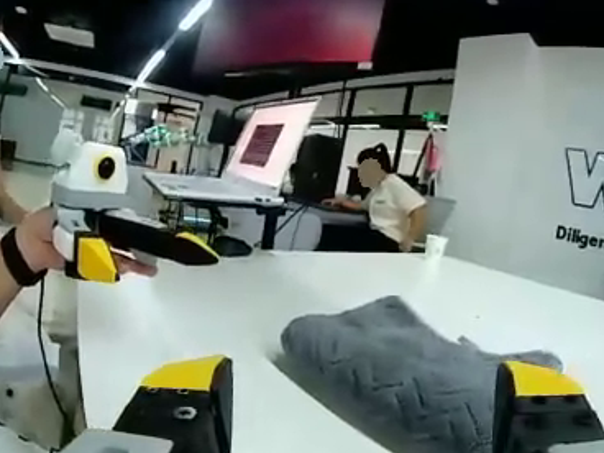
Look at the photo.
Distance of point x=557, y=255 from the lens? Roughly is fine. Answer in a sentence. The distance between the lens and point x=557, y=255 is 7 ft.
In the actual world, point x=557, y=255 is how far from point x=473, y=100? Roughly is fine. Answer in a sentence. Between point x=557, y=255 and point x=473, y=100, the distance is 5 ft.
closer one? point x=473, y=100 / point x=273, y=274
Answer in a sentence. Between point x=473, y=100 and point x=273, y=274, the one closer to the camera is point x=273, y=274.
What's the camera's distance to point x=448, y=163? Roughly is fine. Answer in a sentence. The distance between the lens and point x=448, y=163 is 9 ft.
How much farther into the scene does point x=128, y=122 lie than point x=302, y=192? Roughly is fine. Answer in a sentence. Relative to point x=302, y=192, point x=128, y=122 is further back by 6 ft.
i need the depth for point x=585, y=235
Roughly is fine. Answer in a sentence. From the lens, point x=585, y=235 is about 6 ft away.
